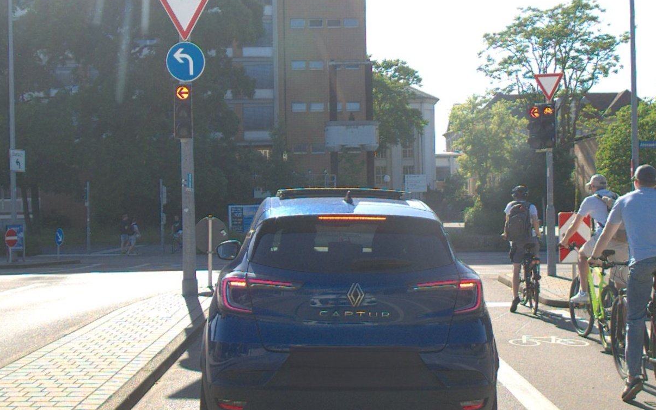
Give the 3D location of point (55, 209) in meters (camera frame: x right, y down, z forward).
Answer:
(-20.37, 0.36, 66.26)

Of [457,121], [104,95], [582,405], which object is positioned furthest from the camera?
[457,121]

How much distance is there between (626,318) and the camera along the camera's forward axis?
778 cm

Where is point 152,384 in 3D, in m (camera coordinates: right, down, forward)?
(-1.43, 1.39, 7.20)

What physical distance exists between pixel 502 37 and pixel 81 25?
33.8 m

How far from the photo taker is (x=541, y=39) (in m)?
69.1

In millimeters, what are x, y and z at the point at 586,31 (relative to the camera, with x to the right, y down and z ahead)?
(20950, -13448, 70936)

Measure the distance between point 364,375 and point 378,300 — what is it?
1.53 feet

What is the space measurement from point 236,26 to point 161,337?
156 ft

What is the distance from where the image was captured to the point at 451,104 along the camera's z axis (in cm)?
7847

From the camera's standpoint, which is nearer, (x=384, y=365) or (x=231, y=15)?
(x=384, y=365)

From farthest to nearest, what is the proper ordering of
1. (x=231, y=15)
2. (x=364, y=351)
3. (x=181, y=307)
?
(x=231, y=15) > (x=181, y=307) > (x=364, y=351)

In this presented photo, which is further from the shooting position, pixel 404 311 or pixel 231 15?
pixel 231 15

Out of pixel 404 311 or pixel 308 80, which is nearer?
pixel 404 311

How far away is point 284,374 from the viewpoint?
4860 mm

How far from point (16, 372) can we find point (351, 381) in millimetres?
3893

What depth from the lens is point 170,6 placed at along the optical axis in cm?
1379

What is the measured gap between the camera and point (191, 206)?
194 feet

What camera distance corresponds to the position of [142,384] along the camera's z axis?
695cm

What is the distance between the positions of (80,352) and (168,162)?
46.9 metres

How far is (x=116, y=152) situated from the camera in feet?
168

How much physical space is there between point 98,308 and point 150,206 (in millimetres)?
52142

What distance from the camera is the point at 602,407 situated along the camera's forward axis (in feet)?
22.1
